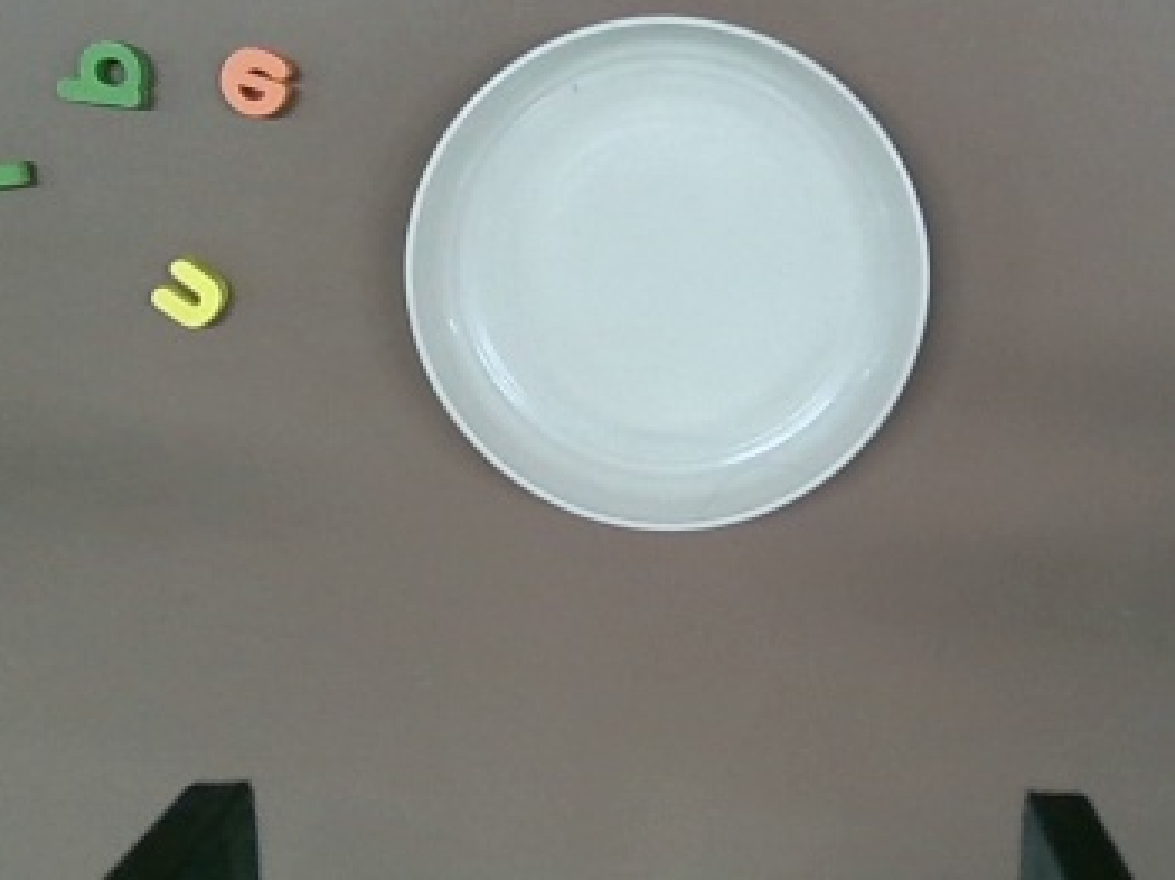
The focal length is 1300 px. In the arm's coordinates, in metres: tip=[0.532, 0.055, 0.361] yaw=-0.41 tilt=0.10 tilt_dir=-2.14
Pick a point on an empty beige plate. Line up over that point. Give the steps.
Empty beige plate: pixel (666, 270)
Spot straight below the gripper: (714, 301)
Offset right in the picture ≈ -0.019 m
Offset up in the picture ≈ 0.014 m
Picture right, in the arm's axes = (cos(yaw), sin(yaw)) = (cos(-0.41), sin(-0.41)) = (0.917, -0.399)
Picture up, in the arm's axes = (-sin(yaw), cos(yaw)) = (0.399, 0.917)
Move = offset right × picture right + offset up × picture up = -0.019 × (0.917, -0.399) + 0.014 × (0.399, 0.917) = (-0.012, 0.020) m
Target = tip + move = (0.532, 0.055) + (-0.012, 0.020) = (0.520, 0.075) m
Length of the move = √((-0.012)² + 0.020²) = 0.023 m
Already lined up (within 0.02 m)? 0.023 ≥ 0.02, so no
